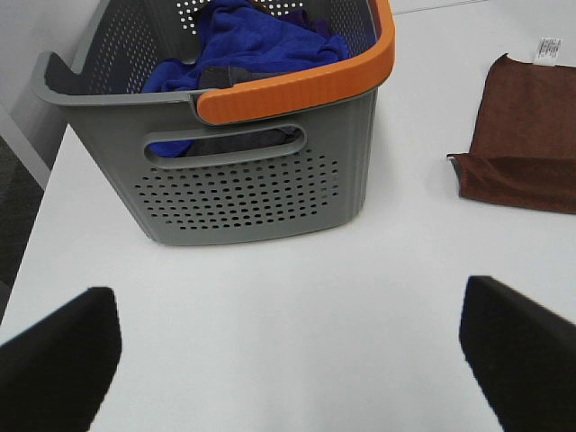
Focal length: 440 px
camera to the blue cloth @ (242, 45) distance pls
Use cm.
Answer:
58.5 cm
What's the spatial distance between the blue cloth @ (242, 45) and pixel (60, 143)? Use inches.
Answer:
11.7 in
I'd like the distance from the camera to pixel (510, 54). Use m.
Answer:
0.601 m
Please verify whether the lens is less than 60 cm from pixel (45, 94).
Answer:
Yep
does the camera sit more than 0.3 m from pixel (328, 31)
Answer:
Yep
